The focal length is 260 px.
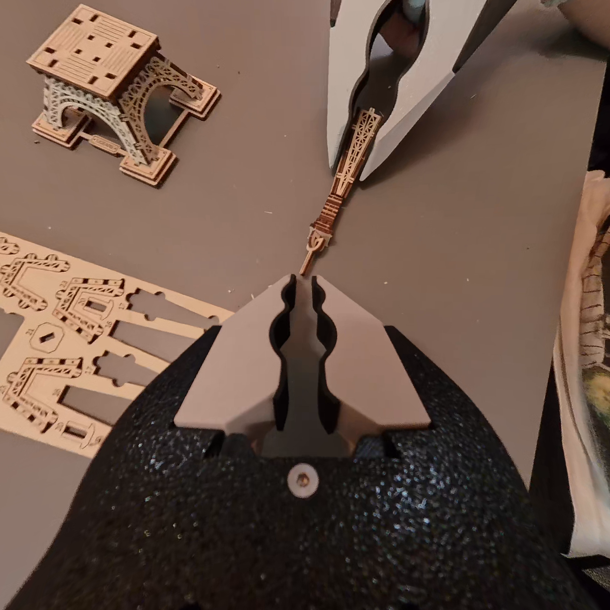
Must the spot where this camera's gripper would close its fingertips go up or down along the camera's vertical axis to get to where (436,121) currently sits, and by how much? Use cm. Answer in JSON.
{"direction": "up", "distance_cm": 12.3}

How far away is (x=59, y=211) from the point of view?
15.3 centimetres

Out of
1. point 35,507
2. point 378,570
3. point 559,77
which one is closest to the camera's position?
point 378,570

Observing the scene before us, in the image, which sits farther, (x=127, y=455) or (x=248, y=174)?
(x=248, y=174)

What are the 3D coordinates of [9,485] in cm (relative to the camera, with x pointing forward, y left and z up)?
(12.3, 14.3, -8.7)

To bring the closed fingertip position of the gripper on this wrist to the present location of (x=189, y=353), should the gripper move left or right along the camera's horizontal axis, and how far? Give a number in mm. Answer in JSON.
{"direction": "left", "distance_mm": 38}

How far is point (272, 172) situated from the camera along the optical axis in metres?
0.171

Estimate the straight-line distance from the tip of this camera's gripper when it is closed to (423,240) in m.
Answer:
0.086

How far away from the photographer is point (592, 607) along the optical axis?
0.040m

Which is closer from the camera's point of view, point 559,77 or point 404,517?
point 404,517

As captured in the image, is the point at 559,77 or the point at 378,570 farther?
the point at 559,77

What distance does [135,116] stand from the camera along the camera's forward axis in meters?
0.144

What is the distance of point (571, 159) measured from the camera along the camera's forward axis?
0.196m

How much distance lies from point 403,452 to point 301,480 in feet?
0.080

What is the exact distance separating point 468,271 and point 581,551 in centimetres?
26.2

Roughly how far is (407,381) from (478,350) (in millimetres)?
114

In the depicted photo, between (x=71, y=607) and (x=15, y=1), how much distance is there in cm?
33.9

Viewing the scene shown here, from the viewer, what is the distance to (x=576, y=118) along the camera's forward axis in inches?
8.05

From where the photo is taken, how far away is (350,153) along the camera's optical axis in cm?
16.3

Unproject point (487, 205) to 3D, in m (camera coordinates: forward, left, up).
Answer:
(0.181, -0.129, 0.071)

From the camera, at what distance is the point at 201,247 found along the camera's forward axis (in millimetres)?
157

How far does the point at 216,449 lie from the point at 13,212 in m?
0.196

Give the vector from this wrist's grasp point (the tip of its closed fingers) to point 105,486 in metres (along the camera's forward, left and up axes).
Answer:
(-0.100, 0.041, -0.052)

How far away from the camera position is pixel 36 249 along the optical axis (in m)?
0.145

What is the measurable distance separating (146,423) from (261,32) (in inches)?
10.64

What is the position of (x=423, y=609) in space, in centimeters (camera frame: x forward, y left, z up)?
(3.6, -1.7, -4.3)

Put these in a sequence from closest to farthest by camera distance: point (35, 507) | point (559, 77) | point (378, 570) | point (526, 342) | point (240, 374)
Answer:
point (378, 570) → point (240, 374) → point (35, 507) → point (526, 342) → point (559, 77)
